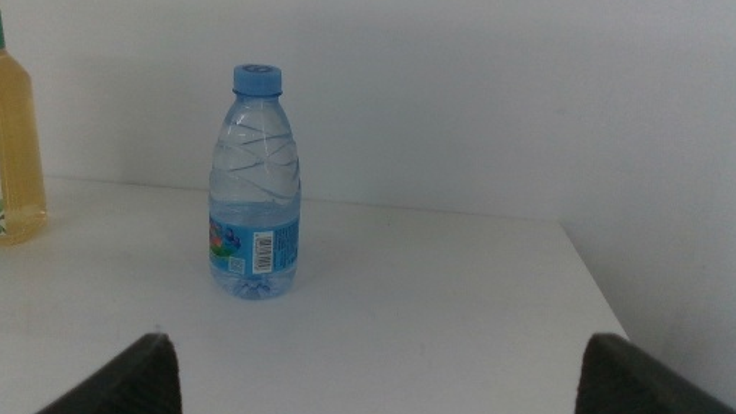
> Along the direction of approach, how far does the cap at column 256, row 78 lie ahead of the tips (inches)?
12.8 inches.
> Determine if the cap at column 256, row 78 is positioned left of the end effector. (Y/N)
Y
